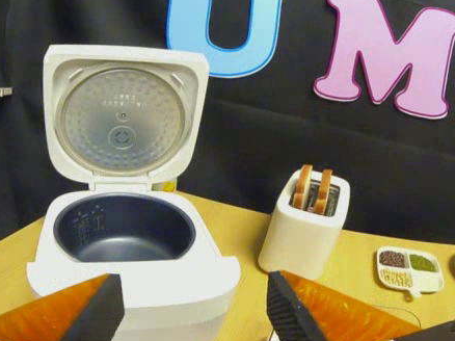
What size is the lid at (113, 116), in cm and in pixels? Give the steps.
Real size ≈ 24.2 cm
Edges: (45, 115), (199, 119)
Apparent size = √((199 − 45)² + (119 − 115)²) = 154 px
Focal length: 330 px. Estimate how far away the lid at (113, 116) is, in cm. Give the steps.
Distance from the camera = focal length × real size ÷ apparent size = 330 × 24.2 ÷ 154 = 51.9 cm
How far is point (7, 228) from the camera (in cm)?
98.3
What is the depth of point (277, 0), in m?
0.708
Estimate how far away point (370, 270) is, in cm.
54.6
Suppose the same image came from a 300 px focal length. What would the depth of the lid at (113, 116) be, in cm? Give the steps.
Distance from the camera = focal length × real size ÷ apparent size = 300 × 24.2 ÷ 154 = 47.1 cm
